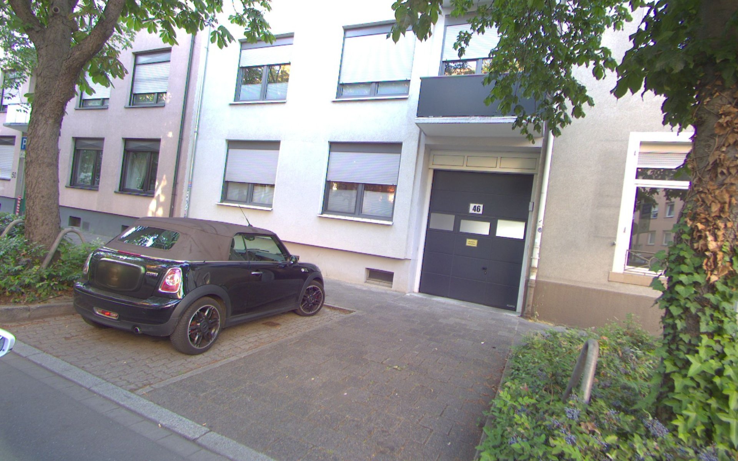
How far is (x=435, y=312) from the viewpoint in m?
7.53

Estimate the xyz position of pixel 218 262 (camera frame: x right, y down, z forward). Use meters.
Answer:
(-1.81, 0.24, 4.50)

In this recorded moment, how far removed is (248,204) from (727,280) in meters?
10.9

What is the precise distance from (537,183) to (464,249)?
219 cm

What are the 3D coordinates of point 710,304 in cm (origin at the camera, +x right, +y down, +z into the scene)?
(194, 35, 217)

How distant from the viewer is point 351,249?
9.69 metres

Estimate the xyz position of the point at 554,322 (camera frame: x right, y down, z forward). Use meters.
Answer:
(3.71, 1.60, 7.68)

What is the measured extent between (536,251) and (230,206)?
8.53 metres

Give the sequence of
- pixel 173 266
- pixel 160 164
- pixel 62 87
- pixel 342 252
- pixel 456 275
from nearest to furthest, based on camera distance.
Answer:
pixel 173 266
pixel 62 87
pixel 456 275
pixel 342 252
pixel 160 164

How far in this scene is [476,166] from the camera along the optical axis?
29.5ft

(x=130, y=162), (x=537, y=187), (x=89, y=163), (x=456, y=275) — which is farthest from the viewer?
(x=89, y=163)

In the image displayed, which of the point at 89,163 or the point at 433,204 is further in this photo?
the point at 89,163

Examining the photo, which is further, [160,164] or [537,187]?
[160,164]

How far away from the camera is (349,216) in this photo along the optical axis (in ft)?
32.4

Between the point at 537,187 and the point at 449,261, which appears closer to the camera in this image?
the point at 537,187

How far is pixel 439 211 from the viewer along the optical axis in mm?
9510

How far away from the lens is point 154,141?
520 inches

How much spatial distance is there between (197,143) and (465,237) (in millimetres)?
8833

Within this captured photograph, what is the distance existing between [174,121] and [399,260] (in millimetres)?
9084

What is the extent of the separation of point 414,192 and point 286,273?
444 cm

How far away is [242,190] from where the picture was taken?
1161 cm

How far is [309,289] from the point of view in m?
6.44

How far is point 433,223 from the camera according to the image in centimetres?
978
